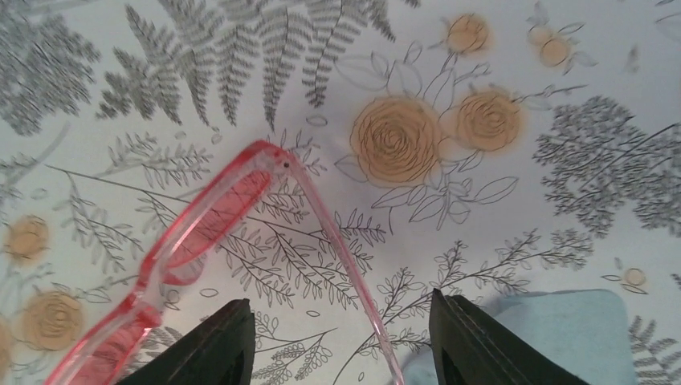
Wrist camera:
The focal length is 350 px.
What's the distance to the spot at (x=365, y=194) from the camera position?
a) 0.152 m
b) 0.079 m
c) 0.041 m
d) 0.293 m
a
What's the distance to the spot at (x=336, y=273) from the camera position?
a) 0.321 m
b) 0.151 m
b
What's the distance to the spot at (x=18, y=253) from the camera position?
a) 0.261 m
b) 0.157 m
b
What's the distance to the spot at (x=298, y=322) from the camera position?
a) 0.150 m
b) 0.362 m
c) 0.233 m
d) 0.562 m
a
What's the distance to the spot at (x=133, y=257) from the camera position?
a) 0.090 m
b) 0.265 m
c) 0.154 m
c
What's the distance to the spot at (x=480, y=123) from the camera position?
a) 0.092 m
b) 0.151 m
b
